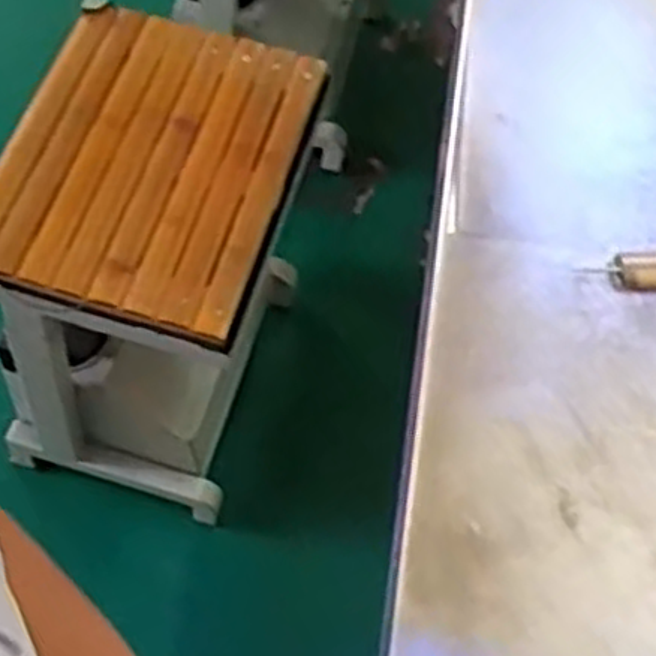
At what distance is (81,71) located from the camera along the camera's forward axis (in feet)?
3.511

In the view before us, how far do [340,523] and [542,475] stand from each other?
2.523 ft

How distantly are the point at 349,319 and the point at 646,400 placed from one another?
90.0 centimetres

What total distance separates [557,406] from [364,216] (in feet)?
3.307

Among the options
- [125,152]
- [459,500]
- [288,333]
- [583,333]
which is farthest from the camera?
[288,333]

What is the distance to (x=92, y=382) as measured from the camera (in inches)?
47.01

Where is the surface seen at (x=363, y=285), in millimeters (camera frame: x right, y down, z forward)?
(52, -64, 1573)

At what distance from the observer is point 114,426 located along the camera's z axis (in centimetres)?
125.0

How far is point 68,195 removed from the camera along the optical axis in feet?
3.330

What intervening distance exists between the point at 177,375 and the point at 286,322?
415 mm

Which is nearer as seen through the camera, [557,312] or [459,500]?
[459,500]

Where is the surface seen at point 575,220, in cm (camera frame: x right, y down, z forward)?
(16.8, -7.3, 72.8)

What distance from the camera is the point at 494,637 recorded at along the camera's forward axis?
0.585m

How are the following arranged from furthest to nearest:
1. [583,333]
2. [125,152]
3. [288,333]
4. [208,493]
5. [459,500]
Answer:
[288,333] > [208,493] > [125,152] > [583,333] > [459,500]

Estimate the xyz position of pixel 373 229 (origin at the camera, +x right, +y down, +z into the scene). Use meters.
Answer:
(0.069, -0.151, 1.621)

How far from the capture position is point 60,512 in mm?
1377

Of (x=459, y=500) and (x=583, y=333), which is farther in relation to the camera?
(x=583, y=333)

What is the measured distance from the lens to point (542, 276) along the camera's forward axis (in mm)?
701

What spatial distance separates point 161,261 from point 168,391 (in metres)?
0.258

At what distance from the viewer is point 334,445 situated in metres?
1.435

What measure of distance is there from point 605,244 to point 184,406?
61.9 cm

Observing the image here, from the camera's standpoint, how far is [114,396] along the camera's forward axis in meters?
1.210

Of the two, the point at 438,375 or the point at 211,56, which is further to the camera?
the point at 211,56
